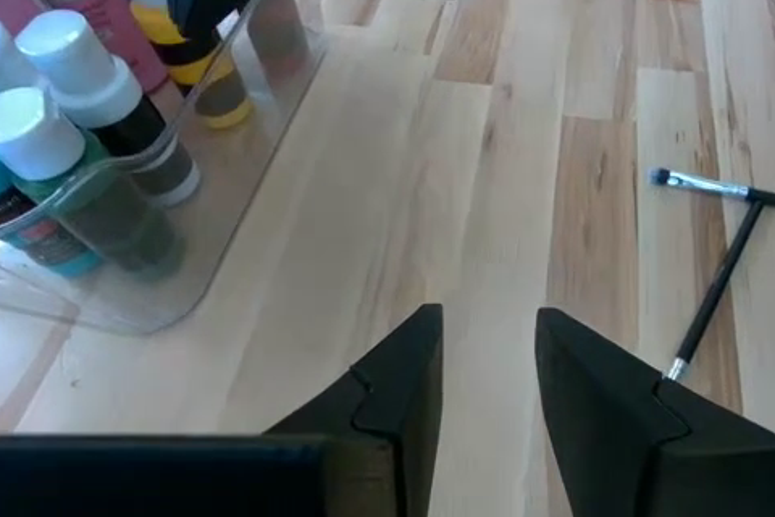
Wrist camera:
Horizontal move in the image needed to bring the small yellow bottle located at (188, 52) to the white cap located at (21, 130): left.
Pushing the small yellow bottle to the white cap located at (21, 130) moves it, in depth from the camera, closer
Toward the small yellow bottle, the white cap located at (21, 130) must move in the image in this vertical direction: up.
